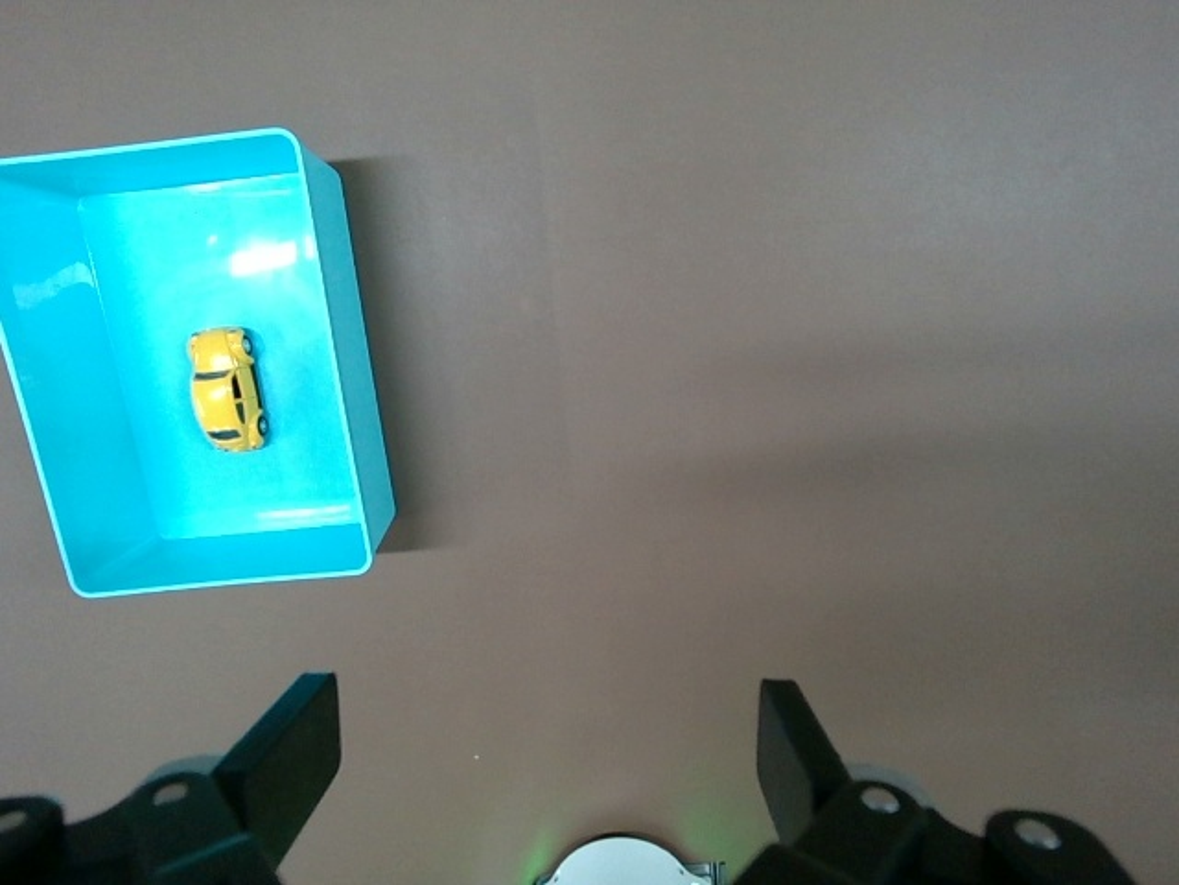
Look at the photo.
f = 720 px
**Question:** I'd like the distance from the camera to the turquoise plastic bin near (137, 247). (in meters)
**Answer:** I'd say 0.590 meters.

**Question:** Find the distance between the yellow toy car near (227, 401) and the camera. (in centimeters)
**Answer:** It's 57.7 centimeters away.

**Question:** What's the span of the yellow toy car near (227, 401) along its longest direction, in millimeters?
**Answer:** close to 103 millimeters

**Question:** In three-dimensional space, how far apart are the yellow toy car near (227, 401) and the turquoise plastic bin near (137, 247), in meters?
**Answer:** About 0.154 meters apart.

